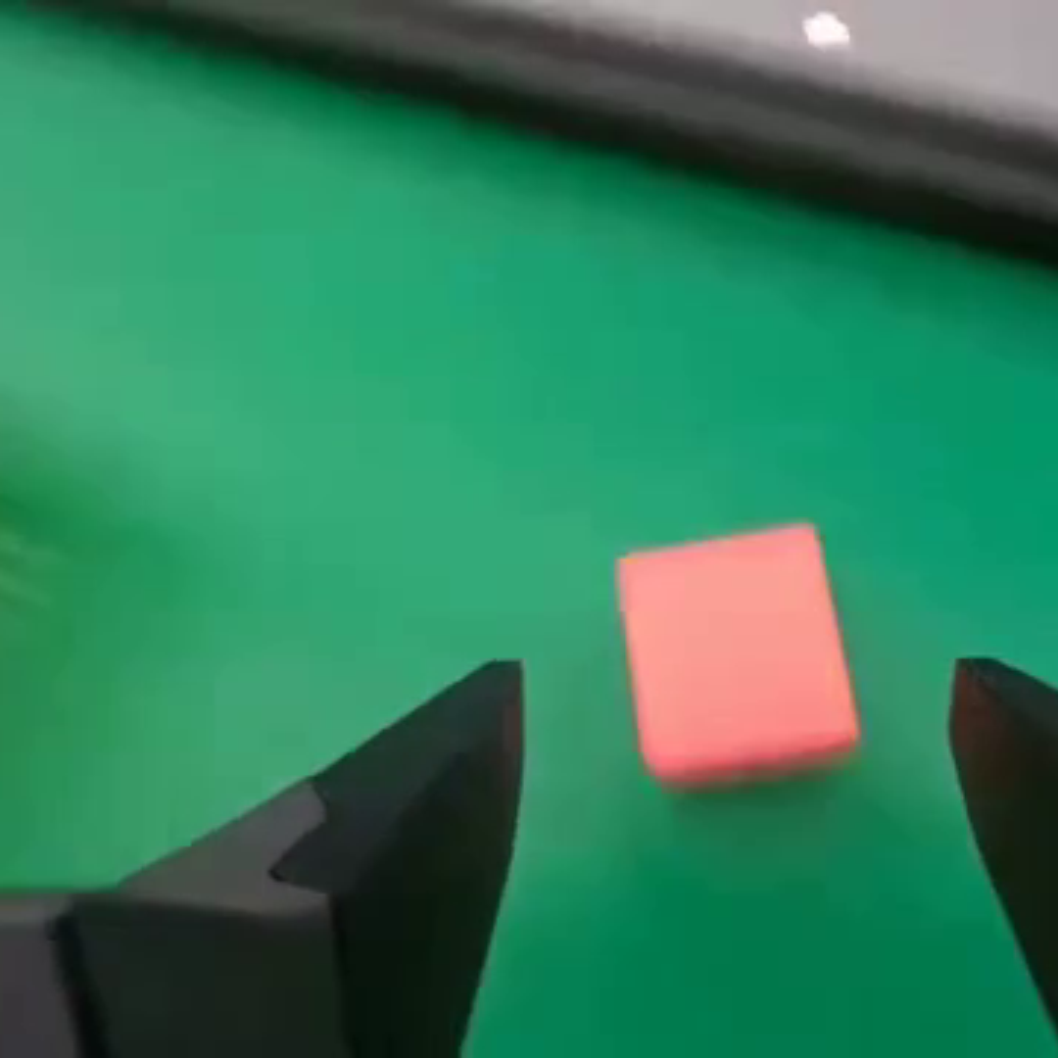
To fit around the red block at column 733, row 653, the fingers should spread 30 millimeters.
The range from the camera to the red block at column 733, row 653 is 133 millimeters.
